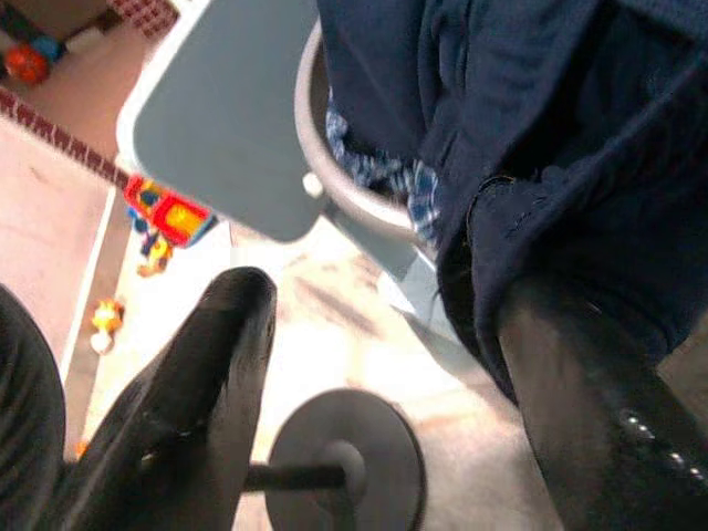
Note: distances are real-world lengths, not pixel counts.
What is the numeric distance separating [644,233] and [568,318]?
48 mm

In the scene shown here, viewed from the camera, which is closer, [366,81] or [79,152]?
[366,81]

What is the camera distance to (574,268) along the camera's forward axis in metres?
0.097

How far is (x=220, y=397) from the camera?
6.3 cm

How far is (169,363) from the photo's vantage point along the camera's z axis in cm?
6.3

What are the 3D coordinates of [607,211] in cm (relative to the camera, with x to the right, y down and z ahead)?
(5.7, -1.2, 10.0)

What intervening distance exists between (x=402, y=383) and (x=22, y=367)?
2.073 feet

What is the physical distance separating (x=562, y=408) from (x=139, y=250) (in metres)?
1.348

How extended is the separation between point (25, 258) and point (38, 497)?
104.0 cm

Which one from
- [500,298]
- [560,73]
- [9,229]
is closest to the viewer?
[500,298]

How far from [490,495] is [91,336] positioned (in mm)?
1035

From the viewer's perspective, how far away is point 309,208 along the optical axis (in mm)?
434

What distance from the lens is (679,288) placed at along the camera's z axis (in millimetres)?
105

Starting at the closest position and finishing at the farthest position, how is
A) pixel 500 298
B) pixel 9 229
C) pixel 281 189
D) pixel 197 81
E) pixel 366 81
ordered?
pixel 500 298
pixel 366 81
pixel 197 81
pixel 281 189
pixel 9 229

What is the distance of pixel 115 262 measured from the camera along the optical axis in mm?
1280

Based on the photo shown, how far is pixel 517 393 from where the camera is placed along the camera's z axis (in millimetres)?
87

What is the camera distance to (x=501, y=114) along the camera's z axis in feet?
0.480

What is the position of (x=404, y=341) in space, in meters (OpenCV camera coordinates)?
(0.092, 0.145, 0.838)

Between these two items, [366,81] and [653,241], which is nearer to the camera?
[653,241]

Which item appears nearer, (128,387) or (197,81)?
(128,387)

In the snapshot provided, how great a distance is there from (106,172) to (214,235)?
0.435 m

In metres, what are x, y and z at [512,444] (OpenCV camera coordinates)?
(0.249, 0.284, 0.696)

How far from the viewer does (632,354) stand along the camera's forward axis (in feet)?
0.212
